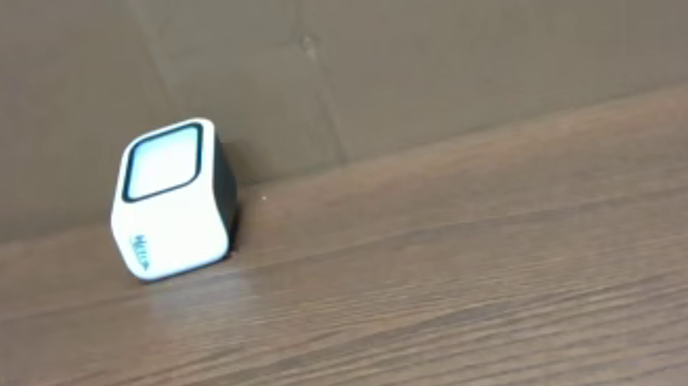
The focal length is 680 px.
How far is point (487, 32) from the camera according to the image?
56.7cm

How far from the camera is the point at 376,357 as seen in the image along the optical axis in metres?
0.394

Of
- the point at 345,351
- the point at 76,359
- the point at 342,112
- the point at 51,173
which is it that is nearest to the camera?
the point at 345,351

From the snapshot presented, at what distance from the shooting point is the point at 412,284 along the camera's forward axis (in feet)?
1.457

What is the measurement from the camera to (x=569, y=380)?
33.1cm

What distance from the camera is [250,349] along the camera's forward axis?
44.4 cm

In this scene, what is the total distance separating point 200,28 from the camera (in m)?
0.617

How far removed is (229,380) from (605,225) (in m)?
0.254

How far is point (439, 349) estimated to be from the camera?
15.07 inches

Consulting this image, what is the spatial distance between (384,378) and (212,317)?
166 millimetres

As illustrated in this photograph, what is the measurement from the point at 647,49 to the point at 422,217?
23.5cm

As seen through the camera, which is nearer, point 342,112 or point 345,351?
point 345,351

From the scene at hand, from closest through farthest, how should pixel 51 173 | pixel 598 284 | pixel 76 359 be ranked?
pixel 598 284 < pixel 76 359 < pixel 51 173

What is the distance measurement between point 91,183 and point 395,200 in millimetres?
354

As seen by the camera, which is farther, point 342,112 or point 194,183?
point 342,112

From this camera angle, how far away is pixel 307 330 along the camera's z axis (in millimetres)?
442

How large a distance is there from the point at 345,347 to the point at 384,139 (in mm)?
265

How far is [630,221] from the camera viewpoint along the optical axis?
422mm

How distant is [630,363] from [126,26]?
0.513 meters

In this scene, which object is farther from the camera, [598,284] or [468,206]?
[468,206]

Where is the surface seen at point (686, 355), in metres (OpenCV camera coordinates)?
(0.164, 0.077, 0.319)

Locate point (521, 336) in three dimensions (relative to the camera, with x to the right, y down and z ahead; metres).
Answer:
(0.097, 0.078, 0.368)

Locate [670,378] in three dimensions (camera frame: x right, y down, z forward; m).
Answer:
(0.151, 0.086, 0.310)
